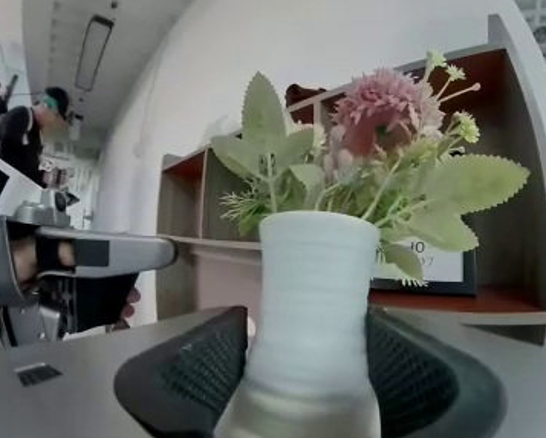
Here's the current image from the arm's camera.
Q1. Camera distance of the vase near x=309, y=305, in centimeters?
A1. 9.4

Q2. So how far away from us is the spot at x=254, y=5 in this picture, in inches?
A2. 27.1

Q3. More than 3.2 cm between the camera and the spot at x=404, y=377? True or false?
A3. True.

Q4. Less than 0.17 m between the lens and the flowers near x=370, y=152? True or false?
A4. True.

